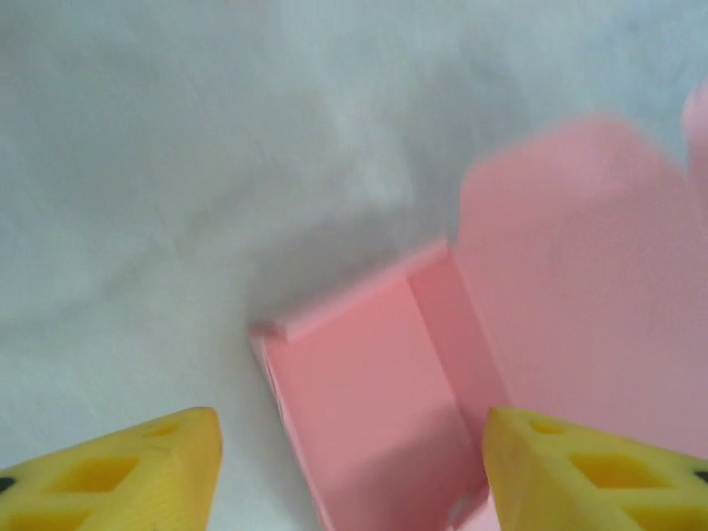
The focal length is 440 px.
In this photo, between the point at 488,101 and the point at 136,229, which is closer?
the point at 136,229

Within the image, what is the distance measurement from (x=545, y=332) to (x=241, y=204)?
0.551 feet

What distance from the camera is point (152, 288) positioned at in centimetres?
19.2

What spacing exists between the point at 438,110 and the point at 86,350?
244 mm

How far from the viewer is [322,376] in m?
0.22

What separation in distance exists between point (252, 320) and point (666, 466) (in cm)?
17.4

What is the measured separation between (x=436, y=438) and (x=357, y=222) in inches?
5.24

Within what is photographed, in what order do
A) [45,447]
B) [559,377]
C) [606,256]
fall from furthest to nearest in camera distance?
[559,377]
[606,256]
[45,447]

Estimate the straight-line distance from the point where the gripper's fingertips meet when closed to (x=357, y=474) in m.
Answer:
0.15

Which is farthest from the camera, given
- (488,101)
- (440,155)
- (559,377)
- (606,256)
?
(488,101)

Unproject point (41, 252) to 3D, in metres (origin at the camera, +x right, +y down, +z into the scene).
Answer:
(-0.124, -0.006, 0.175)

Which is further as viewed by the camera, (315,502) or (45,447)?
(315,502)

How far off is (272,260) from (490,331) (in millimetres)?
121

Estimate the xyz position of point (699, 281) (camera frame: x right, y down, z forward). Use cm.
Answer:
(14.5, 0.6, 17.7)

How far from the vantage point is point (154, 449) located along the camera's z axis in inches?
2.82

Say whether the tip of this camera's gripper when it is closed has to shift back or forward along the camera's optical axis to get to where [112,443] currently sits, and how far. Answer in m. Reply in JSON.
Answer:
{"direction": "back", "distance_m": 0.019}

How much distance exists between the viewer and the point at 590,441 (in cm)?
7.2

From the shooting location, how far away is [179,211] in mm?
202

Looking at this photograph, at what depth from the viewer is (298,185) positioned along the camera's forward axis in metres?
0.23

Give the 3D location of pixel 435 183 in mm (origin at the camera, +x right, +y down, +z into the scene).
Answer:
(56, -54, 277)

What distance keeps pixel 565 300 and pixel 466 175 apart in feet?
0.37

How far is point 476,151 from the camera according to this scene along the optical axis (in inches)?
11.75

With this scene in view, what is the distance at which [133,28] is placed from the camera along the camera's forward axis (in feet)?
0.67

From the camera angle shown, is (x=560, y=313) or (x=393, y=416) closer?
(x=560, y=313)

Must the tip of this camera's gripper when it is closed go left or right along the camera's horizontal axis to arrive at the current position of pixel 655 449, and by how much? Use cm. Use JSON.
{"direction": "right", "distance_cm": 4.9}

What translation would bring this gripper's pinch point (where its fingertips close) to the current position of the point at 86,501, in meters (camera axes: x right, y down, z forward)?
(-0.036, -0.003, -0.034)

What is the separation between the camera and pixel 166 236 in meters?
0.20
